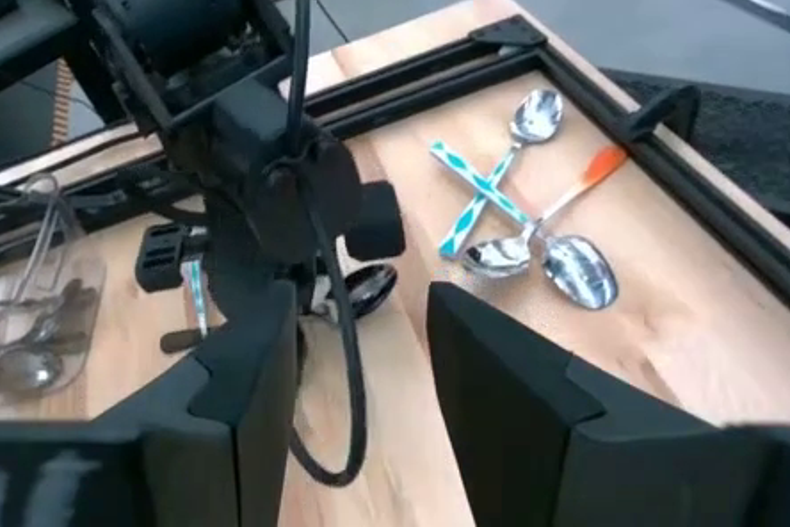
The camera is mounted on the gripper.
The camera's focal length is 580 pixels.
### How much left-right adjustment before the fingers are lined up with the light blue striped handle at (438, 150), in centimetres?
10.4 centimetres to the right.

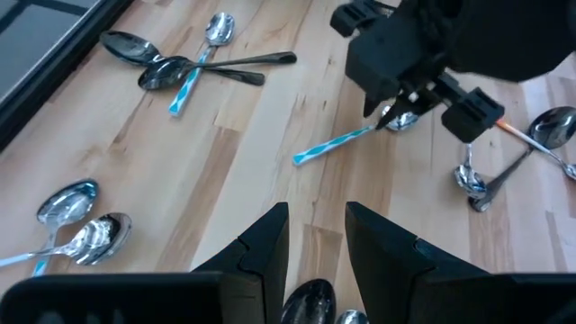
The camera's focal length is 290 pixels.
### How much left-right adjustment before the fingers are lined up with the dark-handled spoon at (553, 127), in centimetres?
31.3 centimetres to the right.

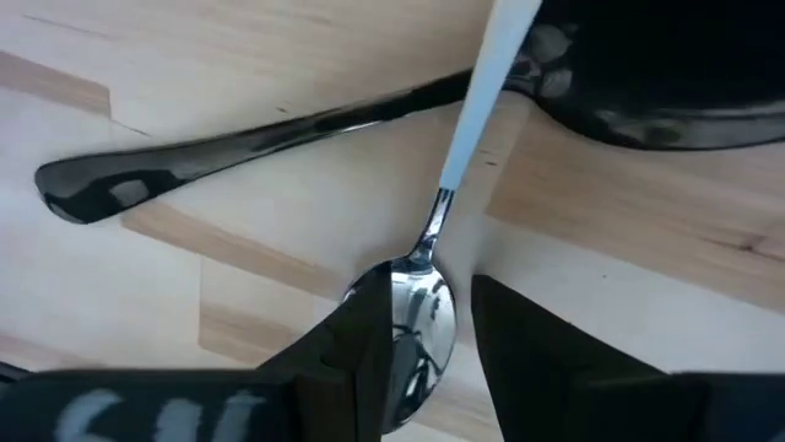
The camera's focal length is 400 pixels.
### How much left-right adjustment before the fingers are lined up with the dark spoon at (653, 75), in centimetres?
3.5 centimetres to the right.

